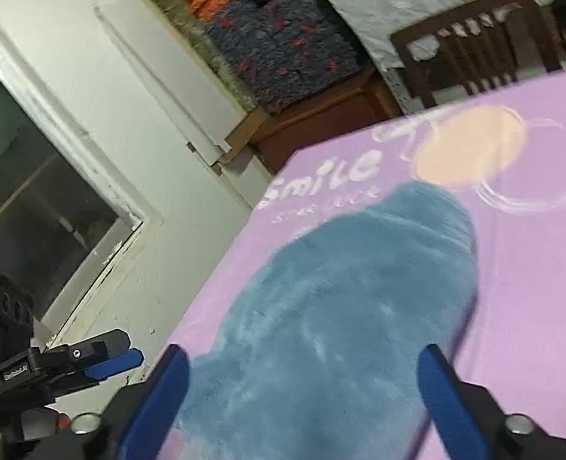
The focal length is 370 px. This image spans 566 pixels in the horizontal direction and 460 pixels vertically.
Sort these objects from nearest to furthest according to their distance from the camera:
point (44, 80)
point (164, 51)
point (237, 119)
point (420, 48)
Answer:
1. point (420, 48)
2. point (44, 80)
3. point (164, 51)
4. point (237, 119)

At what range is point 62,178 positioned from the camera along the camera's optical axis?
1161 mm

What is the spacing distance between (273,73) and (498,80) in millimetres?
938

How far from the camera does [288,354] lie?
0.237 m

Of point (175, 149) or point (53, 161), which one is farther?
point (175, 149)

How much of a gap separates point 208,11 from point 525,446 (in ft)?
5.366

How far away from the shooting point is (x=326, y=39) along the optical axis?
1.188 metres

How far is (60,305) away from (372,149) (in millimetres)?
1129

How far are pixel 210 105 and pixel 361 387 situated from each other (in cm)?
138.6

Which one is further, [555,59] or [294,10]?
[294,10]

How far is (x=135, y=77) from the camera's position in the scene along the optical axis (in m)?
1.248

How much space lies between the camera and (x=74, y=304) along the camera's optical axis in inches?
44.47

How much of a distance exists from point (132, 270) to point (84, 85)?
69.1 centimetres

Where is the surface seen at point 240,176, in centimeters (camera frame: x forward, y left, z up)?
(153.4, 17.8, 22.6)

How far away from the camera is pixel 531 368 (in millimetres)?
184

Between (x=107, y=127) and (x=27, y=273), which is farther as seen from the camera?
(x=107, y=127)

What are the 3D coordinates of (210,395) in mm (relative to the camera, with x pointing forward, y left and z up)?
(260, 57, -127)

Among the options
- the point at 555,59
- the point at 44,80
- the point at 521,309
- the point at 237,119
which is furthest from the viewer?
the point at 237,119

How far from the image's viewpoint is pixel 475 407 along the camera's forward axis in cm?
7.4

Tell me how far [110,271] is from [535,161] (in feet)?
4.162

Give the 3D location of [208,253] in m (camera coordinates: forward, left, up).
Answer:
(1.401, 0.287, -0.089)

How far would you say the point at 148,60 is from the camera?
1230mm

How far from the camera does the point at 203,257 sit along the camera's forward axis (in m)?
1.387
